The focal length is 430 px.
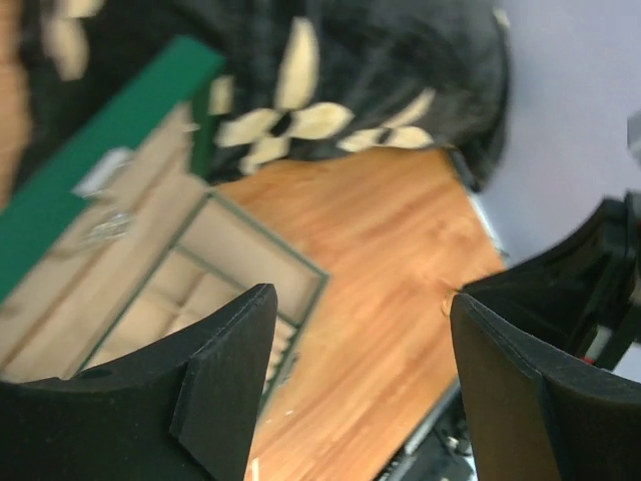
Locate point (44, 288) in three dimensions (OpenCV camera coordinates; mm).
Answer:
(-170, 30, 284)

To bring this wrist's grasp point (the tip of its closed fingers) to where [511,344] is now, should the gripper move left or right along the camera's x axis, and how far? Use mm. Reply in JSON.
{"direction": "right", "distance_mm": 28}

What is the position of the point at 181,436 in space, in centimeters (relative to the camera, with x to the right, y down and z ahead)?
(-2.4, 3.4, 7.6)

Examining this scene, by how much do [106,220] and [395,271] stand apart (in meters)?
0.410

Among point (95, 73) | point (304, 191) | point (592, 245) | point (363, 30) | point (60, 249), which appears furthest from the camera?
point (304, 191)

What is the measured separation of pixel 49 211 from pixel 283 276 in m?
0.281

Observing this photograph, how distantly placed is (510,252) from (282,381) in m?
0.582

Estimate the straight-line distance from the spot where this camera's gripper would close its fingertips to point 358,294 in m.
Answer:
0.440

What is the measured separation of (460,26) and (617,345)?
420 millimetres

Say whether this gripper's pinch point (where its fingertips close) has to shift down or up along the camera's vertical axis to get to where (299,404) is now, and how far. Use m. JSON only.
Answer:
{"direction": "down", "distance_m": 0.170}

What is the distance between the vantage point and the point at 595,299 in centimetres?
22.5

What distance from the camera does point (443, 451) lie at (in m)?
0.593

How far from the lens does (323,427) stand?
0.512m

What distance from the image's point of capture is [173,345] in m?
0.094

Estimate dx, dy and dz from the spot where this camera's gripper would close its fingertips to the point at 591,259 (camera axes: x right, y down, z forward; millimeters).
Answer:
(129, -10, 67)

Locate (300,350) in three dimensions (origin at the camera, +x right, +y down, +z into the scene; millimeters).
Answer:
(-22, 131, 522)

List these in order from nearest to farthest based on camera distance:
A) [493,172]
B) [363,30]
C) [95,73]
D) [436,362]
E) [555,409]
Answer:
[555,409] → [95,73] → [363,30] → [436,362] → [493,172]

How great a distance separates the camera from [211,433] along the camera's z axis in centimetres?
9.1

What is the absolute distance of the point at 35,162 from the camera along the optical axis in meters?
0.405

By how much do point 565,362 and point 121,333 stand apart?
0.380m

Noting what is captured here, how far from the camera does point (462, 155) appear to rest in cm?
71.8

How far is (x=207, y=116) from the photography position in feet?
1.193

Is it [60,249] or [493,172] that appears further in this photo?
[493,172]

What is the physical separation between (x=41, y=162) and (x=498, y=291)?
0.394 m

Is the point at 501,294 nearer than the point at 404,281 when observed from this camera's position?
Yes

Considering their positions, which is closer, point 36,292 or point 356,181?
point 36,292

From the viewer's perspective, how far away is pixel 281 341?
454 millimetres
